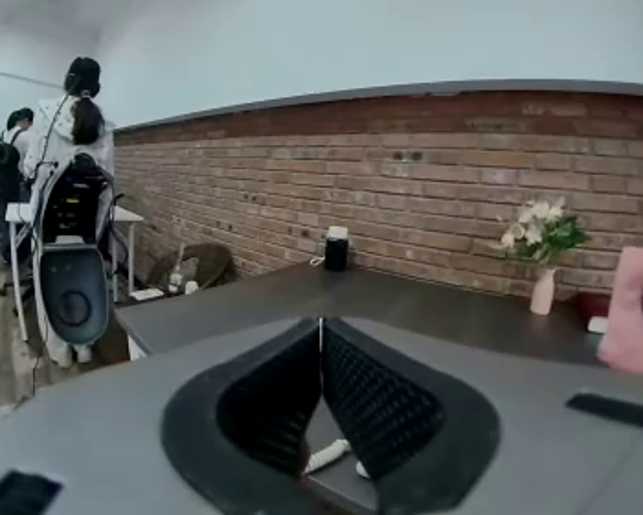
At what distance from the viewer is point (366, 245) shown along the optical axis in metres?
1.08

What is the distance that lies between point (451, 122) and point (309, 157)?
0.60m

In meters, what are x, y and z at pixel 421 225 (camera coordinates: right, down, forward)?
(0.355, -0.104, 0.956)

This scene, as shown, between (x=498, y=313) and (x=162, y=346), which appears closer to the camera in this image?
(x=162, y=346)

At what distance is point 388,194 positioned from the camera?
999mm

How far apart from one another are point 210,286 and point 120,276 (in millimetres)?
1419

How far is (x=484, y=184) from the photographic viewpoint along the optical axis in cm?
81.9

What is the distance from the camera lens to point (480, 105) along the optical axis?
2.497 ft

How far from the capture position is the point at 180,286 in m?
1.44

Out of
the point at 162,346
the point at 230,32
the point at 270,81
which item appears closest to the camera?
the point at 162,346

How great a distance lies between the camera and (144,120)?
172.1 centimetres

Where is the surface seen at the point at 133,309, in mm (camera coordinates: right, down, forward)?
(-409, 135, 561)

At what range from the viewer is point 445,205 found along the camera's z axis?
90.0 centimetres

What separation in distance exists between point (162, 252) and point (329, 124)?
1.63m

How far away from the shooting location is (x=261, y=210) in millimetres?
1347

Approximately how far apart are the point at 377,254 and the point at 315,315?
0.47 m

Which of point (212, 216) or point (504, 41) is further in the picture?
point (212, 216)

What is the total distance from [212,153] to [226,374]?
1692mm

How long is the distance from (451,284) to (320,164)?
0.70 meters

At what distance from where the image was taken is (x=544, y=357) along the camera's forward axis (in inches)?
19.62

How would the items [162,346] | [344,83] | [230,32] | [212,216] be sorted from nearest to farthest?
1. [162,346]
2. [344,83]
3. [230,32]
4. [212,216]

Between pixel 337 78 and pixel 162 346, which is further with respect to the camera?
pixel 337 78

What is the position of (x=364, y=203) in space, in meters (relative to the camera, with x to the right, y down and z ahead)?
(0.169, -0.206, 1.056)
